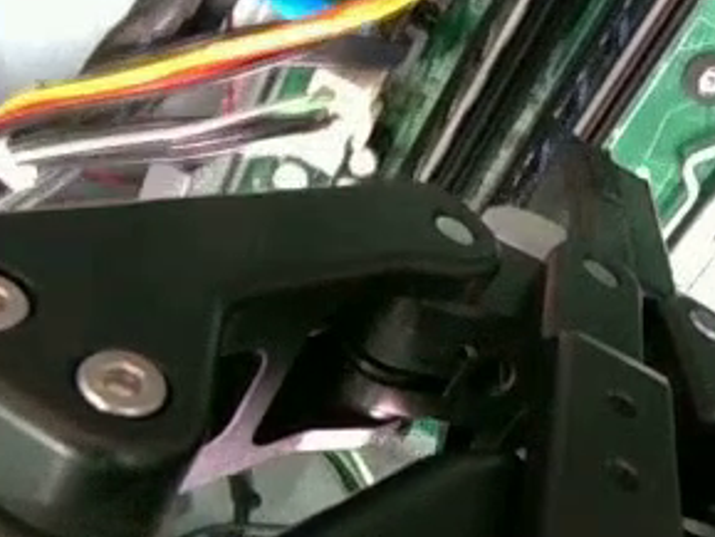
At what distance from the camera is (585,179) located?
0.157 metres

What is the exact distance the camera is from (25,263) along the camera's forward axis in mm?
85

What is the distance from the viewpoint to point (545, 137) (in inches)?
8.18

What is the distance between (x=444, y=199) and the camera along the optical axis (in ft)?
0.405

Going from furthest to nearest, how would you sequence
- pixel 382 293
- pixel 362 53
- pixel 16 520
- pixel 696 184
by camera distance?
pixel 696 184
pixel 362 53
pixel 382 293
pixel 16 520

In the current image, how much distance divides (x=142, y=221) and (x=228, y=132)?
0.090m

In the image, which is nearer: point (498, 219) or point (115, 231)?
point (115, 231)

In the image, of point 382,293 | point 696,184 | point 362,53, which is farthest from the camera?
point 696,184

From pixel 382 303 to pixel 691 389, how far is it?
0.037 metres

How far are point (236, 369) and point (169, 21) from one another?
80mm

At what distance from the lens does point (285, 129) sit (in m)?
0.191

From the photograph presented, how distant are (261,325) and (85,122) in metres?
0.095

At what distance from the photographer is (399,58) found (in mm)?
184

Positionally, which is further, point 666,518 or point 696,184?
point 696,184

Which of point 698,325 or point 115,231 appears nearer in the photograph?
point 115,231

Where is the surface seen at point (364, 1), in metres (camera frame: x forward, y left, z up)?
(0.169, -0.002, 0.046)

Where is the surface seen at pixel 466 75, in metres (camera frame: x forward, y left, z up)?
(0.200, -0.022, 0.040)

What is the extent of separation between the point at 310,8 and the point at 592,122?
0.067m

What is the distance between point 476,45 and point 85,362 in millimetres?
145

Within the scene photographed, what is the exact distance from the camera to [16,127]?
18.1cm

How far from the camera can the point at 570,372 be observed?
94 millimetres

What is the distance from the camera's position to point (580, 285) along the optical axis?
0.117 metres

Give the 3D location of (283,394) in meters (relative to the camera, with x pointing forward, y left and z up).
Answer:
(0.111, 0.008, -0.014)
